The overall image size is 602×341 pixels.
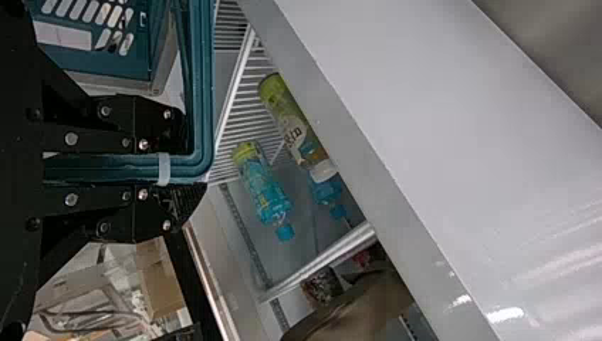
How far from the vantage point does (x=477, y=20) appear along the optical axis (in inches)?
20.48

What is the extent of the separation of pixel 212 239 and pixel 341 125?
524 millimetres

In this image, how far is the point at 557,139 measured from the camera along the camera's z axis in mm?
365

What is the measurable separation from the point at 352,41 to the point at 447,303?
238 millimetres

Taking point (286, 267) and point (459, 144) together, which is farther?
point (286, 267)

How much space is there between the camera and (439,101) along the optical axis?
0.989ft

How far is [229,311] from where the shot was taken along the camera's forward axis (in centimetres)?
60.4

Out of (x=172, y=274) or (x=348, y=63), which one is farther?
(x=172, y=274)

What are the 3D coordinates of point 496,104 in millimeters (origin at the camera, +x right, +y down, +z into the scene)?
(226, -75, 353)

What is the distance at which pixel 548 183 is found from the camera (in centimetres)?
29.5

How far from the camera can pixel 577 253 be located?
24.4 centimetres

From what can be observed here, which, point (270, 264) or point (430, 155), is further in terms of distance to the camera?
point (270, 264)

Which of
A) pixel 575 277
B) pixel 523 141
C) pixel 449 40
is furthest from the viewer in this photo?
pixel 449 40

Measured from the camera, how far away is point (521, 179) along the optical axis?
0.280m

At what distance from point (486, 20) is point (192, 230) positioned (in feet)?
2.332

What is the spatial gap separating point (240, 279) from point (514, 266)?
54.3 cm

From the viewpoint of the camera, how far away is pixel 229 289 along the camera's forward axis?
0.628 metres

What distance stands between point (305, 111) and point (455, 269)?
0.167 metres

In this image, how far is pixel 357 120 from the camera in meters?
0.231

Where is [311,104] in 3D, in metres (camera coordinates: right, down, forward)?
(0.009, -0.056, 0.264)

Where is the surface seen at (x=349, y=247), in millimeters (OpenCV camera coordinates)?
(54, 88, 343)

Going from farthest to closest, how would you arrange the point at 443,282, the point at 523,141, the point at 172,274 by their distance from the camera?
the point at 172,274, the point at 523,141, the point at 443,282

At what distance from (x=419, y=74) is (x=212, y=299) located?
54.6 cm
